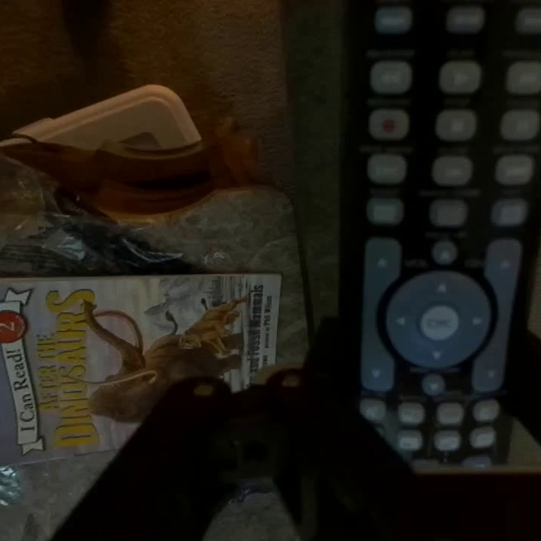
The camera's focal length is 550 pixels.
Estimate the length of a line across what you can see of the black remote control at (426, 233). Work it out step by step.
Real size ≈ 4.9 cm
Opposite edges: (342, 231), (540, 236)
Size in pixels = √((540 - 342)² + (236 - 231)²) = 198 px
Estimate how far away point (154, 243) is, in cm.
44.2
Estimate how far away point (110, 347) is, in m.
0.45
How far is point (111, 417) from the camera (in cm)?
46.4
